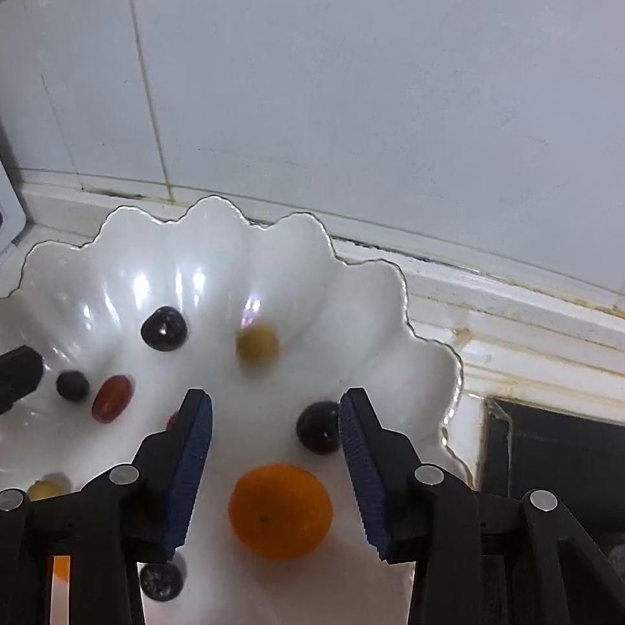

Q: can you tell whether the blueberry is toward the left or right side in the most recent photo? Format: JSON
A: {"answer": "left"}
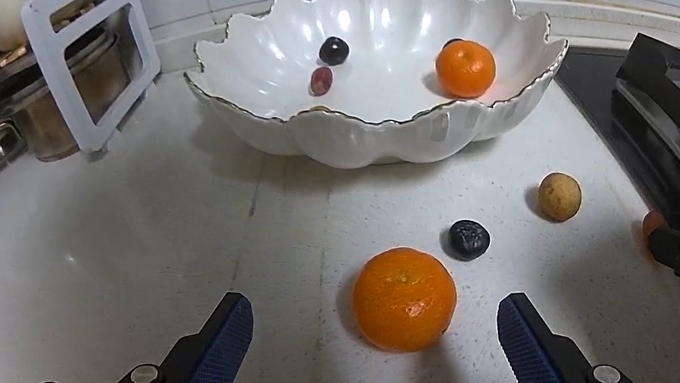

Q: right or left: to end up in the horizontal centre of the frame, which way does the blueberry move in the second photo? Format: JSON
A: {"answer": "left"}
